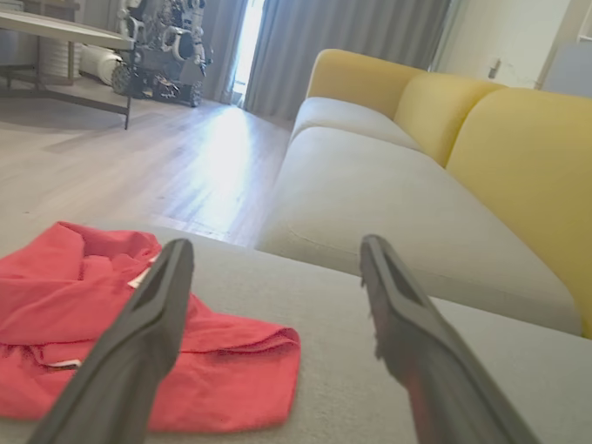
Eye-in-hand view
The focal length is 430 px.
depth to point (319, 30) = 3.52m
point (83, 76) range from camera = 3.26m
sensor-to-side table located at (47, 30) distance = 1.70m
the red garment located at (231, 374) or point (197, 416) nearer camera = Point (197, 416)
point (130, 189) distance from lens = 1.53m
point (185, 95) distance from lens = 3.21m
